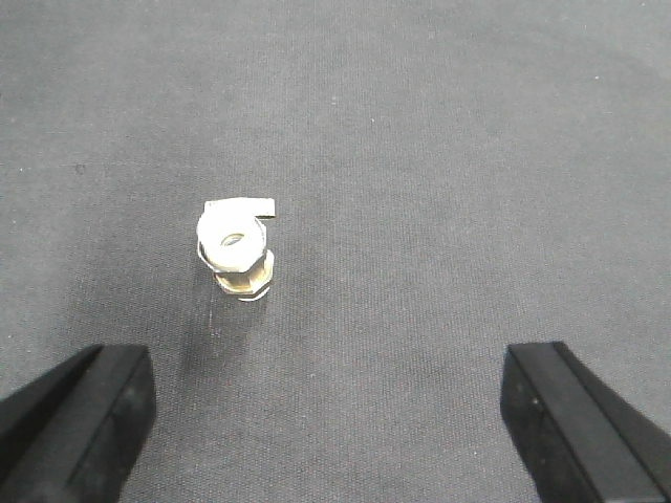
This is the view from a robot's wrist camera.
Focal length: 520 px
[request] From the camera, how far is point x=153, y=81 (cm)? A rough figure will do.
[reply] 46
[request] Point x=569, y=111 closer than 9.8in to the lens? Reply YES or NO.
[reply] NO
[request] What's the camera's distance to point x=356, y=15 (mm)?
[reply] 497
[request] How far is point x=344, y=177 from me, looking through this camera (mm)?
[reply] 423
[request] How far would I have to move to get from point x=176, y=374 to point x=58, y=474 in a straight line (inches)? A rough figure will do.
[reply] 12
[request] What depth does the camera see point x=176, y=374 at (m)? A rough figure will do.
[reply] 0.35
